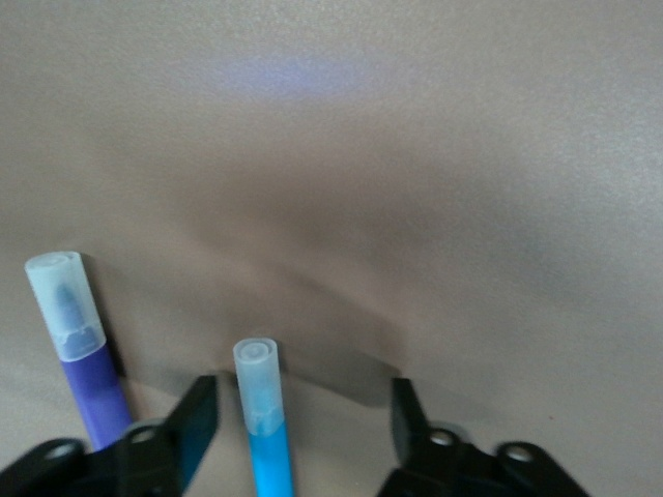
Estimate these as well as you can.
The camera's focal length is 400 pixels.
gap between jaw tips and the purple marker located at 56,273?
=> ~0.102 m
